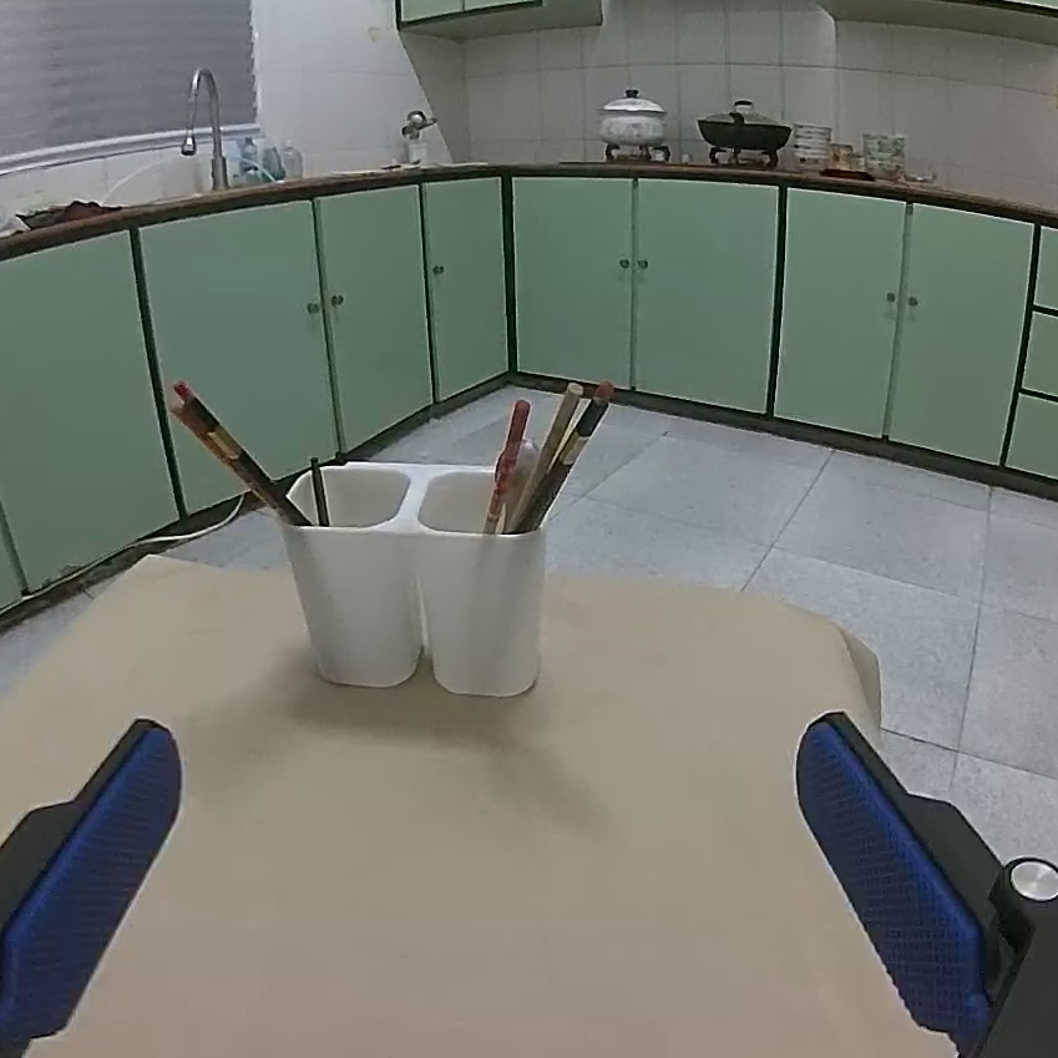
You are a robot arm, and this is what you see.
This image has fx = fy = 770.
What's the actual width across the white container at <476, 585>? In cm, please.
6.9 centimetres
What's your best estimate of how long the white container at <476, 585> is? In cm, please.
13.5 centimetres
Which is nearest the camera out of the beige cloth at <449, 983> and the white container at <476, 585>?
The beige cloth
